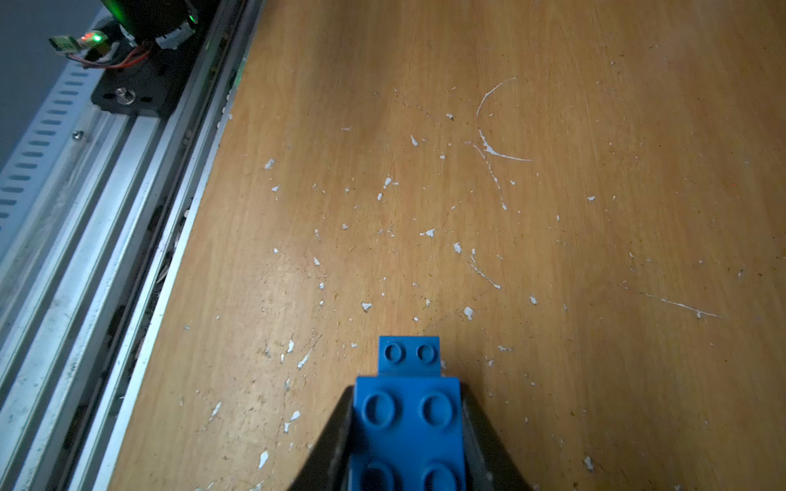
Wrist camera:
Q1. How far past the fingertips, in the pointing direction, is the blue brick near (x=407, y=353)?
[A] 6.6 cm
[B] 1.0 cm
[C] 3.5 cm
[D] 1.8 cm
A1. [C] 3.5 cm

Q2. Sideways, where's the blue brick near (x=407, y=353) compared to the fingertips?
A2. 0.4 cm right

